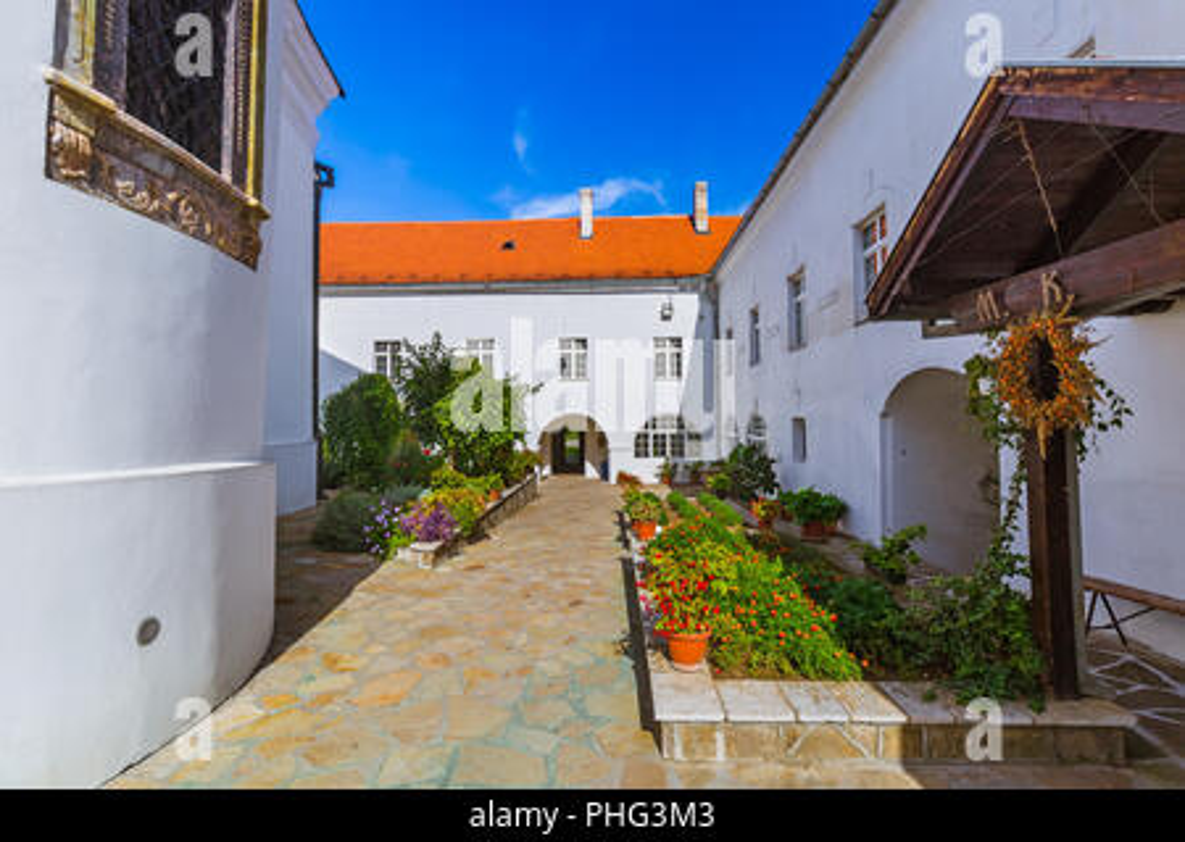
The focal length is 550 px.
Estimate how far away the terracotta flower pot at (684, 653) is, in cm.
363.3
